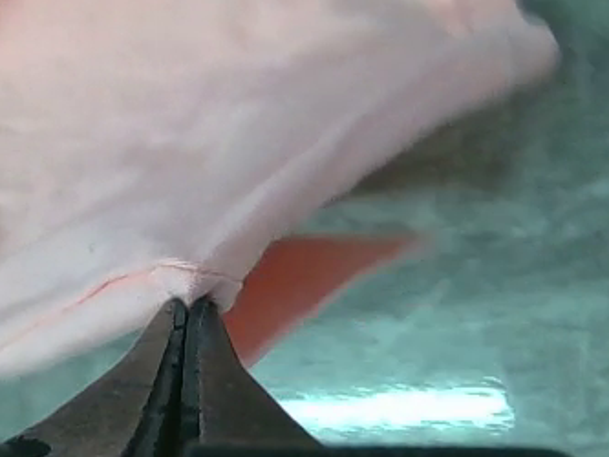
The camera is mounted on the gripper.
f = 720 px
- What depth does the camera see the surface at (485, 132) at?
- 310 millimetres from the camera.
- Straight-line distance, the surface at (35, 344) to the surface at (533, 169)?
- They're about 271 millimetres apart.
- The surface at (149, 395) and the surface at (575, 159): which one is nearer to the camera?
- the surface at (149, 395)
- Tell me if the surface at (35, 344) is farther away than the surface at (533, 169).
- yes
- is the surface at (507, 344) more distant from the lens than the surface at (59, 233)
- no
